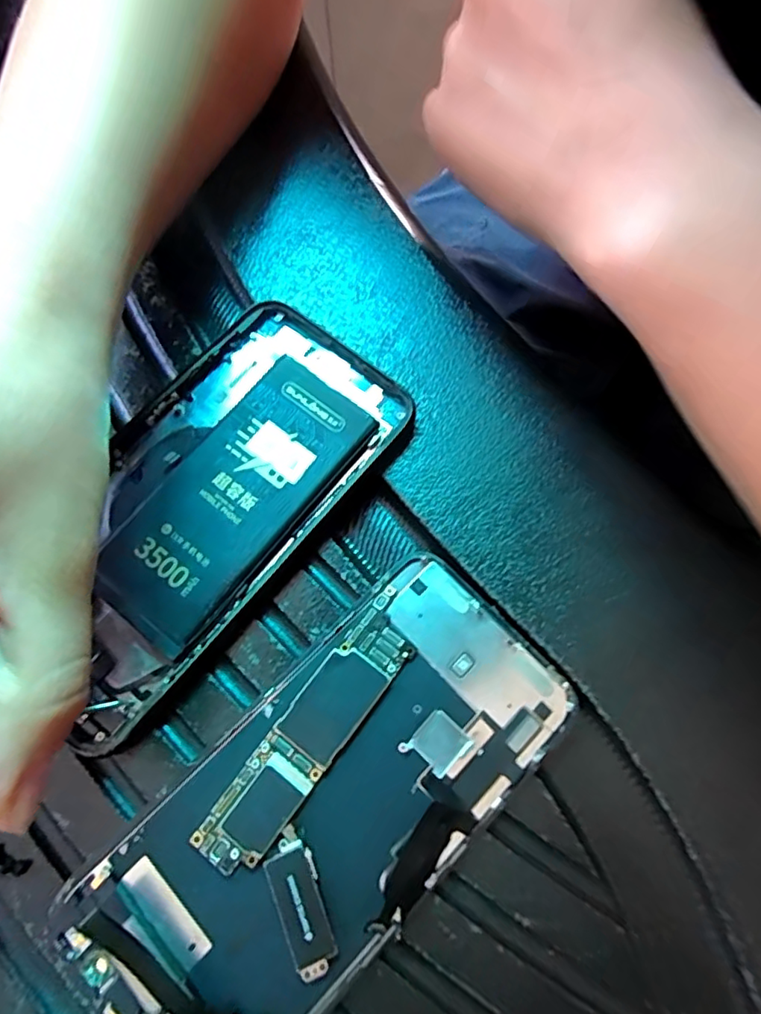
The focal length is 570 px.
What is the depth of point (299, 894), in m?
0.152
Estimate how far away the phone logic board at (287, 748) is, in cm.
17.0
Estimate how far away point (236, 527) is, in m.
0.188
